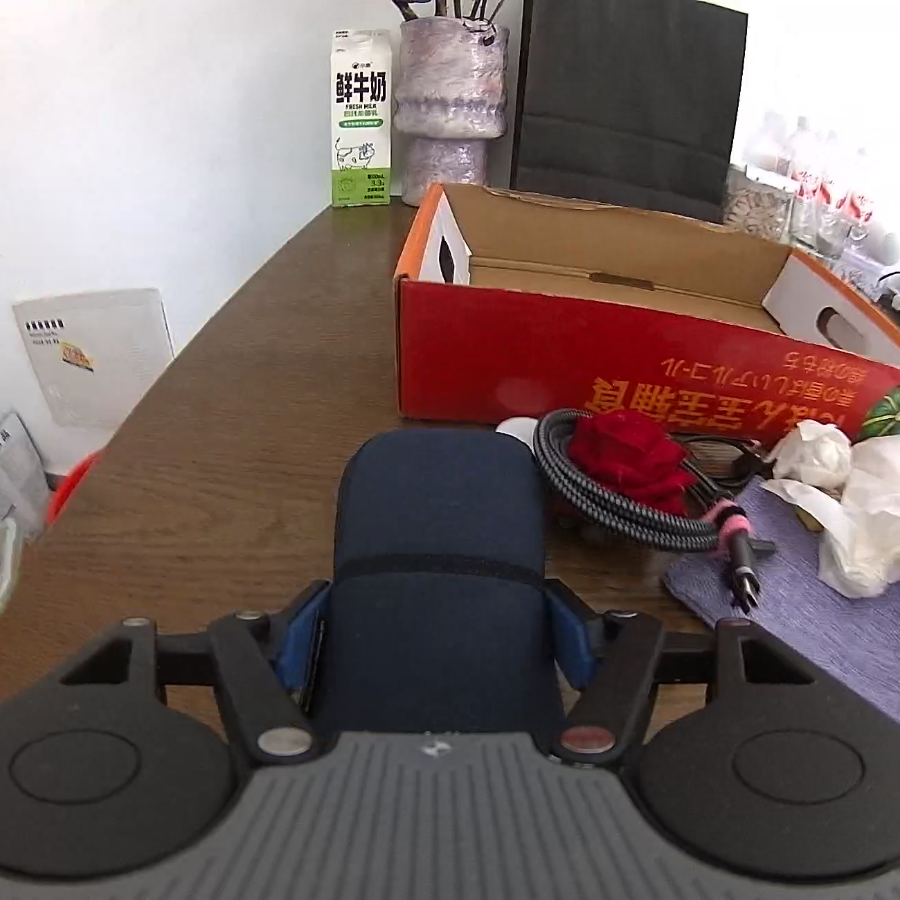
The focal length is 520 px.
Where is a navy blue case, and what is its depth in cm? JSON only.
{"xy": [439, 513], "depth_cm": 15.3}
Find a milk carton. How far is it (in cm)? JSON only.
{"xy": [360, 118], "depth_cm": 51.1}
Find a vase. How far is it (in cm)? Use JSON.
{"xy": [450, 118], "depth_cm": 48.4}
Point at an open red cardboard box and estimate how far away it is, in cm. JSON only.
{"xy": [581, 361], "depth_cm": 21.5}
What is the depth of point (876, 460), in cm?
18.4
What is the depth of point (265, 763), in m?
0.054
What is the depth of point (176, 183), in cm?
65.4
